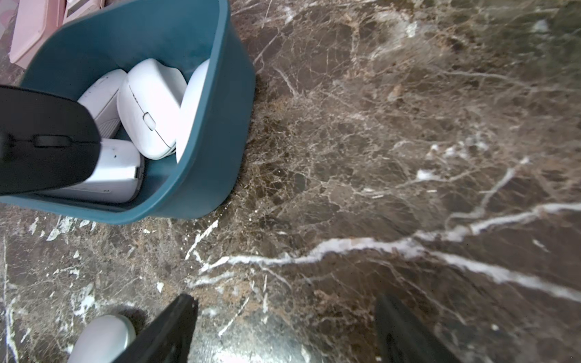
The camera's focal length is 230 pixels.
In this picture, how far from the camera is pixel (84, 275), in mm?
210 mm
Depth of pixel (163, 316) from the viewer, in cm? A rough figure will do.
8 cm
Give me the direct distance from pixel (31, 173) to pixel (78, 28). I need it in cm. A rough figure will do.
17 cm
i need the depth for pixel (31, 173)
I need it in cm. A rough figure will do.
13 cm
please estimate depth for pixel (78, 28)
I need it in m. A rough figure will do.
0.21 m
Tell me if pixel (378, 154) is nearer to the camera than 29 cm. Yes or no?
Yes
